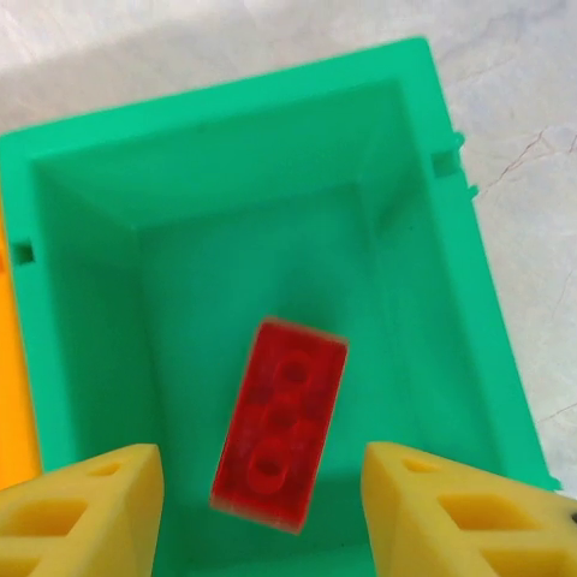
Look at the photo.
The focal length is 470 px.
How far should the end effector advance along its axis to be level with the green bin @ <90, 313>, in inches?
About 2 in

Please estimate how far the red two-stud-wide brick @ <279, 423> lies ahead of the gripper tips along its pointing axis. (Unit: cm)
About 4 cm

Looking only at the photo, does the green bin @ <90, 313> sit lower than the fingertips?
Nope

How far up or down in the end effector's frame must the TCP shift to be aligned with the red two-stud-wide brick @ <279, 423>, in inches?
1 in down

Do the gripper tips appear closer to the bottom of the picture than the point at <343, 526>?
Nope

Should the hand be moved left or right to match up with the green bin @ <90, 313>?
Left

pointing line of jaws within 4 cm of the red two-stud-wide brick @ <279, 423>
Yep

